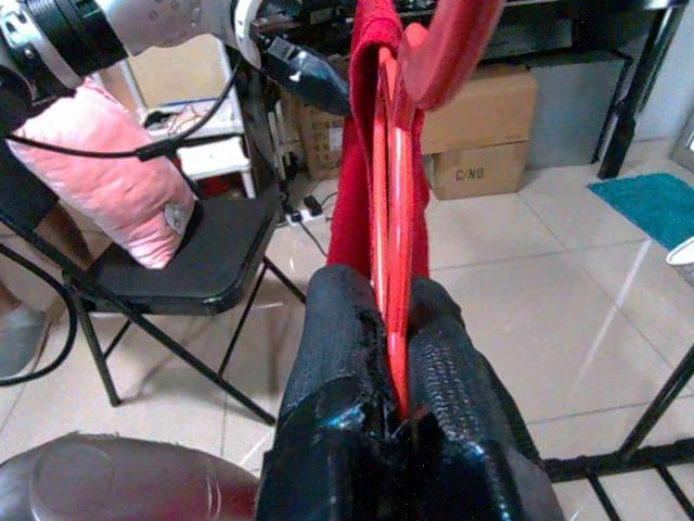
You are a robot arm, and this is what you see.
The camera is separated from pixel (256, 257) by 96.6cm.
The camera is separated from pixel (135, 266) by 96.1cm.
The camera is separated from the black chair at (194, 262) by 94.9cm.
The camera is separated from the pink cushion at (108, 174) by 85.3cm.
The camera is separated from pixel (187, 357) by 96.2cm.
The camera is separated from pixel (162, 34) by 28.5cm.
